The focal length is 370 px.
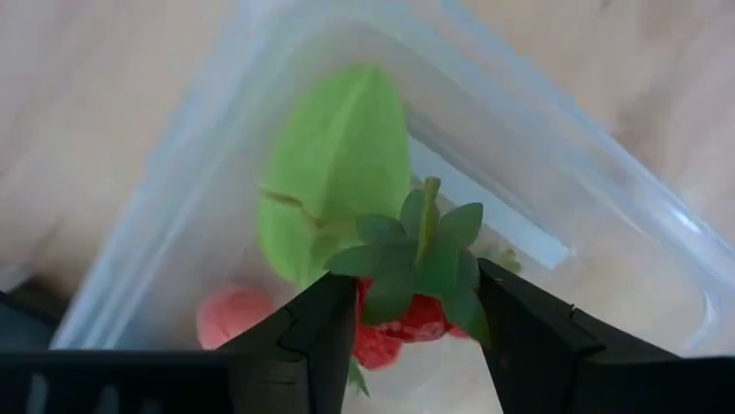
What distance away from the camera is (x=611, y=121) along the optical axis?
14.5 centimetres

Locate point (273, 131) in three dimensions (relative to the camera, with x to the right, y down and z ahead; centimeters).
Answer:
(-3.7, -3.0, 14.3)

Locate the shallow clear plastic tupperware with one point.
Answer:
(597,219)

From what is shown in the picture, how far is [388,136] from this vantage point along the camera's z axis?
4.10 inches

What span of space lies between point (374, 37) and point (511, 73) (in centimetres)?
5.2

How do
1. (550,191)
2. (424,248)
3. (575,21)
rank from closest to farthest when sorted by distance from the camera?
(424,248) < (575,21) < (550,191)

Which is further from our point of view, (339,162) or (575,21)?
(575,21)

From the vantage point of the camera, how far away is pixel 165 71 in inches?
5.30

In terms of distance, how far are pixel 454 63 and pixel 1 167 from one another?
0.593 feet

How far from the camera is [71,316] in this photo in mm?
167

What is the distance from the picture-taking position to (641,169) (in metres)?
0.152

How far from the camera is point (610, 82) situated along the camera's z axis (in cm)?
13.9

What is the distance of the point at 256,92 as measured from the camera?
0.138 m

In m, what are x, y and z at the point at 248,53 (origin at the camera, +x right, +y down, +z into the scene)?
(-0.044, -0.056, 0.133)

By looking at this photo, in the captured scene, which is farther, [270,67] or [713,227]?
[713,227]

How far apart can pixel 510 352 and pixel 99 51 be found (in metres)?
0.162

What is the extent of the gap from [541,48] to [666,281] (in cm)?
12.5

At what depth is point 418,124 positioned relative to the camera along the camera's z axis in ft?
0.470
